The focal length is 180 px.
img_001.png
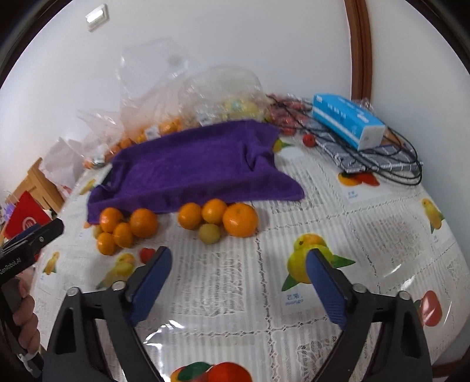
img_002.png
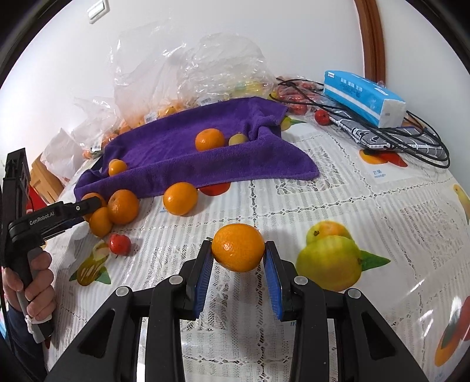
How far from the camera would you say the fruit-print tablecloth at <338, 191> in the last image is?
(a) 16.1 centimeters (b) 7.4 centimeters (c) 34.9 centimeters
a
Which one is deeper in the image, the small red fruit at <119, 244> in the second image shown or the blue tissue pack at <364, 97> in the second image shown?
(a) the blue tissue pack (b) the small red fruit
a
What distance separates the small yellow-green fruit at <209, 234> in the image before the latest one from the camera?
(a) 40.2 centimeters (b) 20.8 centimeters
b
